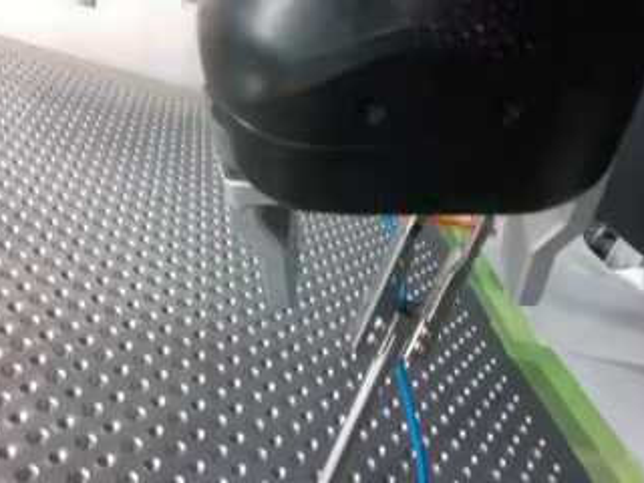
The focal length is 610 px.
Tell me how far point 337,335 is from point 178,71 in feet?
1.773

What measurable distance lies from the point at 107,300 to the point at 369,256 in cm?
24.1

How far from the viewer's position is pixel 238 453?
0.302 m

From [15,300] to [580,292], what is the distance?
56.1 centimetres

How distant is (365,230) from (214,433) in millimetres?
318

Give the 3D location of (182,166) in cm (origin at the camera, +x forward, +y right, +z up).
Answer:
(58.7, -13.1, 7.1)

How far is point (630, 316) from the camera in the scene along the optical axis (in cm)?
65.4

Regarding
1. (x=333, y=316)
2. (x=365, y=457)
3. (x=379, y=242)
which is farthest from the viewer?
(x=379, y=242)

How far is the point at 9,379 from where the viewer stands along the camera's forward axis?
0.301 meters

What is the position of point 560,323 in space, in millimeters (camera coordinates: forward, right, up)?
(560, 223, -76)

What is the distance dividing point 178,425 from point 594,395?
12.63 inches

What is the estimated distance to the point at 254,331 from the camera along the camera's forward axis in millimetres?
395

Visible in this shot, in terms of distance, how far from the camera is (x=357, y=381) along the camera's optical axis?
382 millimetres

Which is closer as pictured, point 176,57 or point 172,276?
point 172,276

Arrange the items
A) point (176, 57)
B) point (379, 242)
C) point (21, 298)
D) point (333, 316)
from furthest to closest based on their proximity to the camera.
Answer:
point (176, 57), point (379, 242), point (333, 316), point (21, 298)

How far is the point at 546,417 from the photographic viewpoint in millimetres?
412

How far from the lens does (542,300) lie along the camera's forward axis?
1.944 ft

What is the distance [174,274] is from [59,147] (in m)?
0.194

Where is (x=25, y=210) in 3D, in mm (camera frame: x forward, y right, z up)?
(434, -203, 21)

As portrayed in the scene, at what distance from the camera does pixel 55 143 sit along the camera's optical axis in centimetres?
54.2

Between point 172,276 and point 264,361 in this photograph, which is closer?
point 264,361

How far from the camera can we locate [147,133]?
0.627 m
